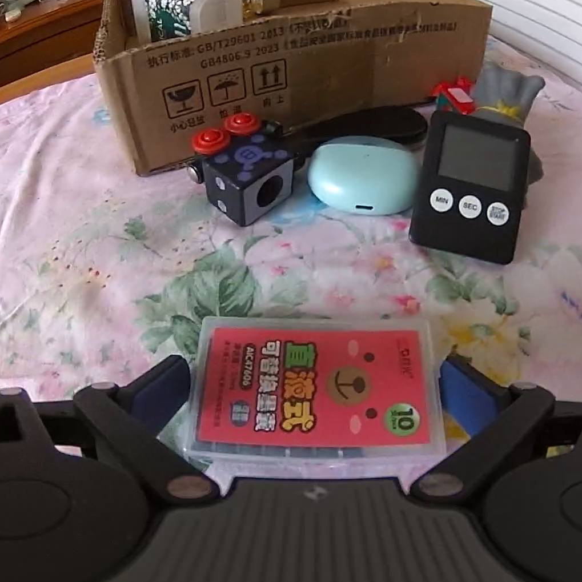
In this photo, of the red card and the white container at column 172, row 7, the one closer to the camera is the red card.
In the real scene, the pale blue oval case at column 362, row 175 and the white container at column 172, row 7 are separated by 18.1cm, point to point.
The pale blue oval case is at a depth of 20.1cm.
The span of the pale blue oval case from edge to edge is 5.4cm.
